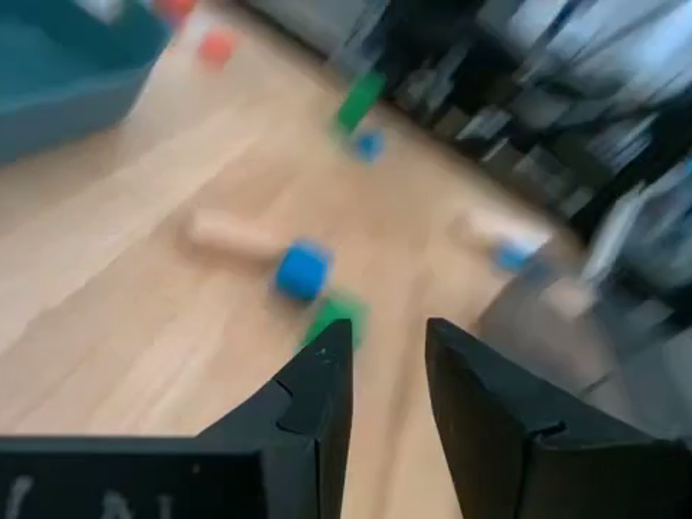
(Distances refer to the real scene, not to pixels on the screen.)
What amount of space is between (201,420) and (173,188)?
17.4 cm

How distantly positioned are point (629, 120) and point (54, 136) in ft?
2.132

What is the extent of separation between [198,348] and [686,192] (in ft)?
2.400

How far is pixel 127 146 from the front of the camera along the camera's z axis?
1.101ft

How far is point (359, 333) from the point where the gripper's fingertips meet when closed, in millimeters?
210

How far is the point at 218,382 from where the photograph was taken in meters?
0.240

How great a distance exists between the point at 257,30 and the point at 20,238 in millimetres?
499

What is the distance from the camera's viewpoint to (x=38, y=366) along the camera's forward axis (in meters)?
0.201

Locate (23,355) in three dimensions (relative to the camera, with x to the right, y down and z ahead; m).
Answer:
(-0.141, 0.042, 0.201)

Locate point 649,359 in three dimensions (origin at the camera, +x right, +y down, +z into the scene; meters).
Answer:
(0.375, 0.124, 0.574)

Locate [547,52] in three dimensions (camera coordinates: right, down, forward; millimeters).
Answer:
(262, -269, 608)

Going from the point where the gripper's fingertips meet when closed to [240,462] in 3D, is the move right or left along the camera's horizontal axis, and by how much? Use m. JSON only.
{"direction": "left", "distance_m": 0.017}

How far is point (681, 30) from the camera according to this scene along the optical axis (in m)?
0.563

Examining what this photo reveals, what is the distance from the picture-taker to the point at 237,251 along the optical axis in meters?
0.305

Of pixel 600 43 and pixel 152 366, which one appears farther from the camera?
pixel 600 43

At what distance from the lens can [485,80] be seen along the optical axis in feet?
2.086

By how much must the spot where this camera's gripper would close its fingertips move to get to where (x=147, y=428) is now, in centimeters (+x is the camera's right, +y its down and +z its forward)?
(-9.8, 5.6, 9.7)

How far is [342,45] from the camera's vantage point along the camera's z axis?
2.159ft

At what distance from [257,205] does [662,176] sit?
0.569 metres

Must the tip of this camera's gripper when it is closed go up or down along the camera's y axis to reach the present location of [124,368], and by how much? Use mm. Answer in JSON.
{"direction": "down", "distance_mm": 32}

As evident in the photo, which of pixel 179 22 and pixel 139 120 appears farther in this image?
pixel 179 22

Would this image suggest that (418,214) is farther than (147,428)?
Yes

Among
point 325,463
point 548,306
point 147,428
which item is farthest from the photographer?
point 548,306

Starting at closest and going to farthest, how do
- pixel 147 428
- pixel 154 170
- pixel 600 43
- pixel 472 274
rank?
1. pixel 147 428
2. pixel 154 170
3. pixel 472 274
4. pixel 600 43

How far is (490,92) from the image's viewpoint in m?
0.642

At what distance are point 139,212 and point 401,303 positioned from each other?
20.1 centimetres

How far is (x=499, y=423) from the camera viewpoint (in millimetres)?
66
